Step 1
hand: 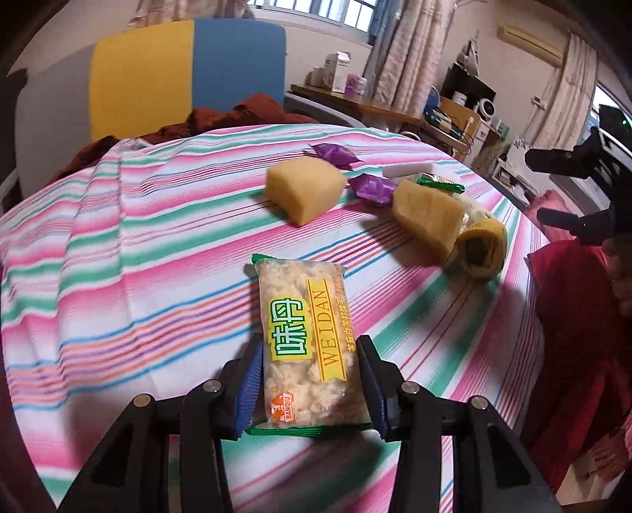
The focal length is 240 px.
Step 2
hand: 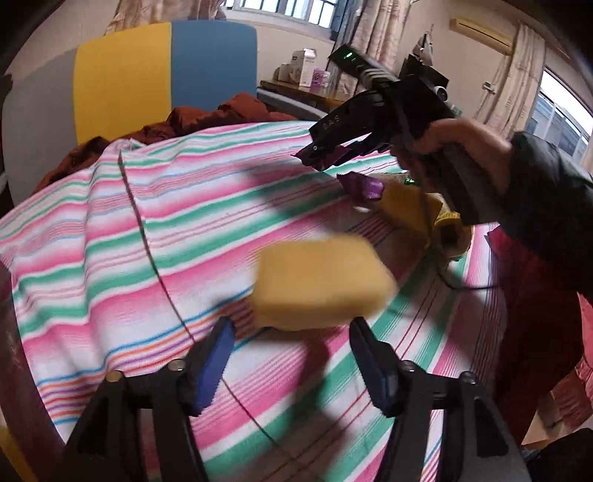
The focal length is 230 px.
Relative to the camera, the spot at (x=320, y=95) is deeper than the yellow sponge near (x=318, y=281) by 68 cm.
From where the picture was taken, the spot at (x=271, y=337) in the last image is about 13 cm away.
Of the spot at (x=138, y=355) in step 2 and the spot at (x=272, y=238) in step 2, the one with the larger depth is the spot at (x=272, y=238) in step 2.
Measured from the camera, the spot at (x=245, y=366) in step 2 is 12 cm away.
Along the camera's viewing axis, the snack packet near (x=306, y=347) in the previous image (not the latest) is 11 cm out.
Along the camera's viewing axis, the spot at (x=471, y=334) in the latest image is 16 cm out.
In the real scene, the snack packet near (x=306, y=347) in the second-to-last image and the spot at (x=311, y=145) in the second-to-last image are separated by 33 cm, point to point.
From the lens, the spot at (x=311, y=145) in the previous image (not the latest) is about 34 cm away.
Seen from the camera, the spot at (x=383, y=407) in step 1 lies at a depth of 7 cm.
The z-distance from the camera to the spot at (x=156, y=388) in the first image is 9 cm.
